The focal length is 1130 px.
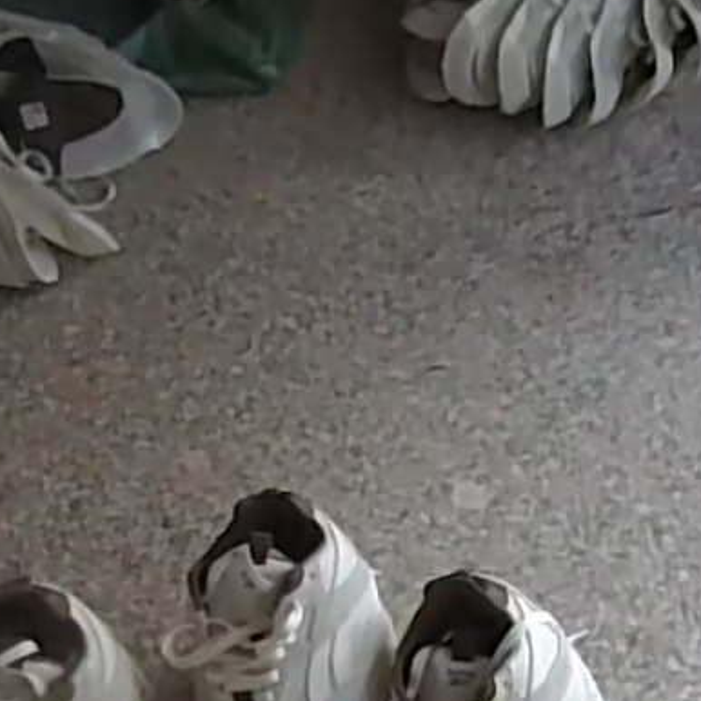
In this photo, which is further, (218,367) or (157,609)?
(218,367)

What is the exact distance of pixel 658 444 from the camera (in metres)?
1.079

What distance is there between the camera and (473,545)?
1.001 m

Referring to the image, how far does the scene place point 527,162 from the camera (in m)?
1.359

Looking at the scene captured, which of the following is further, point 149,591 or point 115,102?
point 115,102

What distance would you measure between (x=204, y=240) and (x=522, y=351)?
1.223 feet

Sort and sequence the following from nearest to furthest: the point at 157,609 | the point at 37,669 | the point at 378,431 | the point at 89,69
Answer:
the point at 37,669, the point at 157,609, the point at 378,431, the point at 89,69

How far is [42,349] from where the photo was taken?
45.39 inches

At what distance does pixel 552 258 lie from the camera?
49.26 inches

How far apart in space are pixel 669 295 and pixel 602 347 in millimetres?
110

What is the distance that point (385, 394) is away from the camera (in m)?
1.116

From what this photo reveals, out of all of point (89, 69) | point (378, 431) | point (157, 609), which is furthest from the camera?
point (89, 69)

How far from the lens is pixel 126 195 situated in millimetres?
1315

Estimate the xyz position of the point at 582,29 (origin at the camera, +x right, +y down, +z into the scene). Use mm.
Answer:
(263, -363, 1343)

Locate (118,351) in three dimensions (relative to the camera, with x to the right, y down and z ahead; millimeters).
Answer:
(-237, 2, 1155)

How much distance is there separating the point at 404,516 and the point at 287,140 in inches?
22.14

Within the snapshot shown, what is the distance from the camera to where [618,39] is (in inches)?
53.09

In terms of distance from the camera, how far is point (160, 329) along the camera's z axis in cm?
117.6

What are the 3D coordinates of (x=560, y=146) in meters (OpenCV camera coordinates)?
(0.247, -0.239, 1.375)

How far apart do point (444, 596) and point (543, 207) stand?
2.108 feet

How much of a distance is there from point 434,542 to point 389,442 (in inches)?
4.62

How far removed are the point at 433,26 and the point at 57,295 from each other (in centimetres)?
58.5

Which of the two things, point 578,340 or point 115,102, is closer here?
point 578,340
